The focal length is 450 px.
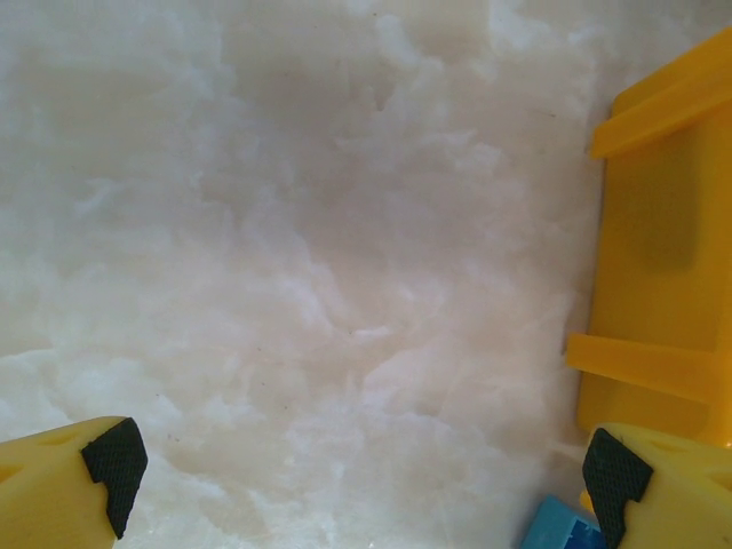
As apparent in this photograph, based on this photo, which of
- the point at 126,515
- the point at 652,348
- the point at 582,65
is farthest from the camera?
the point at 582,65

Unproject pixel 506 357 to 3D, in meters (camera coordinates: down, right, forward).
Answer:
(0.033, 0.062, 0.189)

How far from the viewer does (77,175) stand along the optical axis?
0.169 m

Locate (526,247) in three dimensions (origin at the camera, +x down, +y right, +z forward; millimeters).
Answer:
(-13, 72, 192)

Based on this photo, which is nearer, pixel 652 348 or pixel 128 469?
pixel 128 469

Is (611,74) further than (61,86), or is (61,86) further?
(611,74)

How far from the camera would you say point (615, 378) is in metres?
0.157

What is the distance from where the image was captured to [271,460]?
17.4cm

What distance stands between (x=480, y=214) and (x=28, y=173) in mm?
177

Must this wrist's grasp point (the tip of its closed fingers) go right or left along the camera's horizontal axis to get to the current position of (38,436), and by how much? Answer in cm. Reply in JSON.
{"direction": "left", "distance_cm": 5.9}

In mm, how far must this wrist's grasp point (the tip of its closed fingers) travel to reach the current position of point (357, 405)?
87

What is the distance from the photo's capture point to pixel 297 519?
0.174 metres

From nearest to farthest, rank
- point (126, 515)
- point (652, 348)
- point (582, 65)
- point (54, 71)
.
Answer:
point (126, 515) → point (652, 348) → point (54, 71) → point (582, 65)

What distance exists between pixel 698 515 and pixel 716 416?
71mm

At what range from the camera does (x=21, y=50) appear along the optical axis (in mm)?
168

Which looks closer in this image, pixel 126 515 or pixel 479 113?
pixel 126 515

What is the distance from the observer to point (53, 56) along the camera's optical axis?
6.67 inches

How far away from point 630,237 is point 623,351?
0.047 meters

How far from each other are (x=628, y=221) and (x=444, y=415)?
0.106 metres

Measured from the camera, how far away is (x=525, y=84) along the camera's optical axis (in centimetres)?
19.6

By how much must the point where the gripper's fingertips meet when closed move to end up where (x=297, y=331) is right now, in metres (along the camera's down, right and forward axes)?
(-0.013, -0.025, 0.084)

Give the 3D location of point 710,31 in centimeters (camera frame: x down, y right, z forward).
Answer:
(-11.6, 16.6, 21.0)

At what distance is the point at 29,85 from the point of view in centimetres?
16.8

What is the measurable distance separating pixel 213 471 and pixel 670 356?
16.1cm

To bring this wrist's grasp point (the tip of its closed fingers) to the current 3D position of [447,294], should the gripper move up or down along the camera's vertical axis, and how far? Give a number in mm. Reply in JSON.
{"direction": "up", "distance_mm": 28}

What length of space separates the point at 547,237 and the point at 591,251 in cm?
2.2

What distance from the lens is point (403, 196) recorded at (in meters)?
0.186
